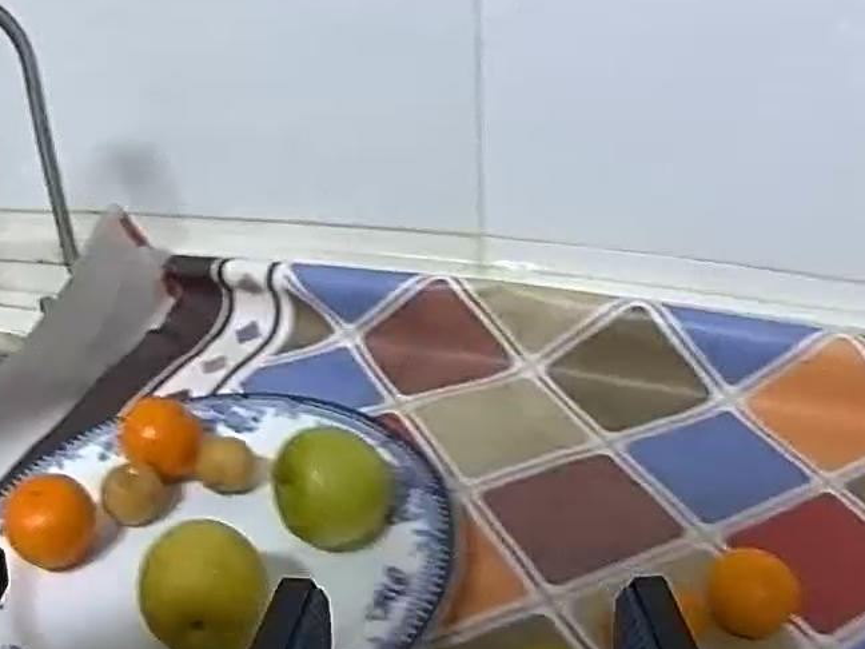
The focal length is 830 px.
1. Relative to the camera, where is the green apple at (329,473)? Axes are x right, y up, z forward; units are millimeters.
-55, -38, 315
